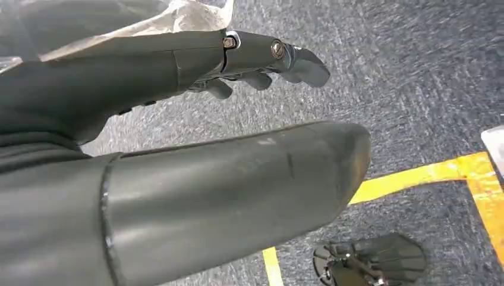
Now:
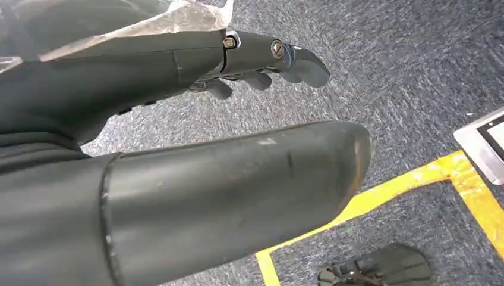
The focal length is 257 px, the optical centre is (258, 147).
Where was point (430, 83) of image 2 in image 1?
[467, 75]
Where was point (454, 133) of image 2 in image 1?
[482, 133]
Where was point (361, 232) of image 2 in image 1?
[363, 217]
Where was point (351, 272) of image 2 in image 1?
[347, 254]
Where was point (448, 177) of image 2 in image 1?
[464, 177]
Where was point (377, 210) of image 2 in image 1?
[383, 199]
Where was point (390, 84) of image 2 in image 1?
[422, 71]
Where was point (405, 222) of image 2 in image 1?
[410, 215]
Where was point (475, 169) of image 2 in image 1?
[496, 174]
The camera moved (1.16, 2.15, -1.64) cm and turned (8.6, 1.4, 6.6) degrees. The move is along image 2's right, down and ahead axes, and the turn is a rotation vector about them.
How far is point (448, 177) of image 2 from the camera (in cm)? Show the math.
Same point in image 1: (464, 177)
Lens distortion: small
Without the rotation = (464, 177) rotated by (-8.6, -1.4, -6.6) degrees = (463, 192)
Shift in x = 463 − 448 = 15 px
Pixels from centre = 463 − 258 = 205 px
Depth = (focal length × move right − pixels from centre × move ahead) ÷ shift = (257 × 1.16 − 205 × (-1.64)) ÷ 15 = (298.12 − (-336.2)) ÷ 15 = 634.32 ÷ 15 = 42.3 cm
